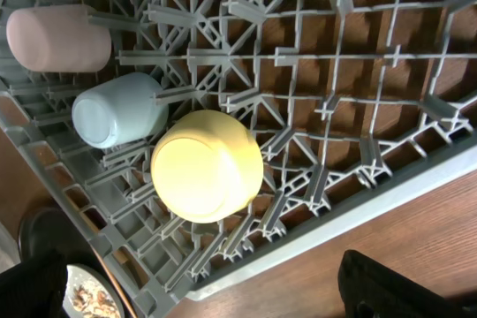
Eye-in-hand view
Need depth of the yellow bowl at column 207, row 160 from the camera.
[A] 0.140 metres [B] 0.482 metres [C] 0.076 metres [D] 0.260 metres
[D] 0.260 metres
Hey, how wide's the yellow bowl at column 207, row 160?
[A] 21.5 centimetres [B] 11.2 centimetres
[B] 11.2 centimetres
